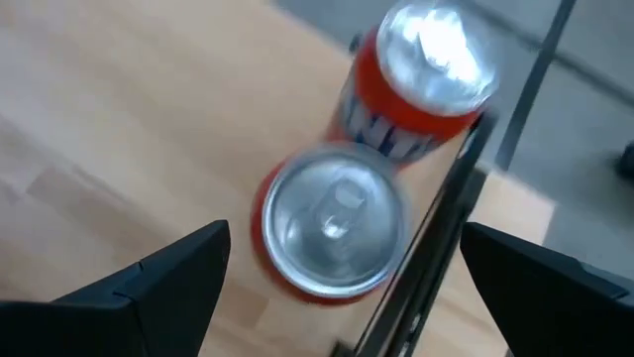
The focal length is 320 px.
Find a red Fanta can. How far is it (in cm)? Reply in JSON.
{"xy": [421, 83], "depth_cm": 13.4}
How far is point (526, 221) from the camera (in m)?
0.425
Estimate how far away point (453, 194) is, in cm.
23.3
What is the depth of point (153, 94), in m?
0.240
